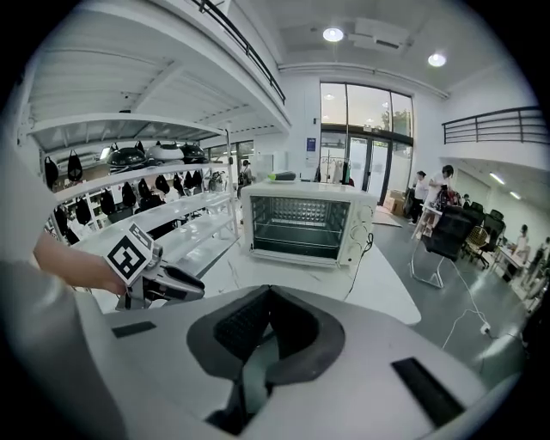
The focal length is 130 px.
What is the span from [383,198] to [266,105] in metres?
4.58

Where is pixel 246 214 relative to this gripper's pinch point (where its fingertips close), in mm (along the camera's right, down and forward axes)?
(-84, -79, 336)

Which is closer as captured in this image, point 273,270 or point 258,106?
point 273,270

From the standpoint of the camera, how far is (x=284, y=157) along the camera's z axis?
12.825 ft

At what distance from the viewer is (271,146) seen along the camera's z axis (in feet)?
13.08

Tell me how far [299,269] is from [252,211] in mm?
262

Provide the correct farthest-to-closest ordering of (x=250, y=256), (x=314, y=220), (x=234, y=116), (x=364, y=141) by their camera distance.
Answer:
(x=364, y=141) > (x=234, y=116) > (x=314, y=220) > (x=250, y=256)

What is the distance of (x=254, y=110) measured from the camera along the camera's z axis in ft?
7.68

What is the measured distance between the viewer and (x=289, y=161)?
4.03 m

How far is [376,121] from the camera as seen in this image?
9.520 feet

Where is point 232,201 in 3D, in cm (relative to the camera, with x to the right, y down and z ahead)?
(-58.7, -30.1, 184.5)

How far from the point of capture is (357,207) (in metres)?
0.33

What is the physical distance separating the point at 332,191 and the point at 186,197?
6.053ft

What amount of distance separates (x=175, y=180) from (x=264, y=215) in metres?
1.61

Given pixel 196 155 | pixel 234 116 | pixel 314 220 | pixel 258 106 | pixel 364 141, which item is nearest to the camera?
pixel 314 220

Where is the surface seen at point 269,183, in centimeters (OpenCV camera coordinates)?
(-1.1, -14.1, 46.3)

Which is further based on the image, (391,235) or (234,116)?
(234,116)

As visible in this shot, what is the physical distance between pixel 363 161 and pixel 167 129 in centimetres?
504.1

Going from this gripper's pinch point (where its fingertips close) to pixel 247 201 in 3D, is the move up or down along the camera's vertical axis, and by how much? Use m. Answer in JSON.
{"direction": "up", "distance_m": 0.121}

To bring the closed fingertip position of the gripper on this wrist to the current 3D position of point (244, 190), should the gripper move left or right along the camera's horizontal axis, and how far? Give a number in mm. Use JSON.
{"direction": "left", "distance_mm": 83}

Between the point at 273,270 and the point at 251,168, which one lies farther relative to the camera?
the point at 251,168

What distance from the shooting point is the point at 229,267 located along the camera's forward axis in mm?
449

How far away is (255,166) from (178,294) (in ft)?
14.28

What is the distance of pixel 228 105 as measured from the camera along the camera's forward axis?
2.17m

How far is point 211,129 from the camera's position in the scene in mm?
1197

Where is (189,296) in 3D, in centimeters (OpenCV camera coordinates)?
(-16.2, 14.5, 20.7)

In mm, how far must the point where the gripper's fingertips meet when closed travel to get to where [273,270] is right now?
352
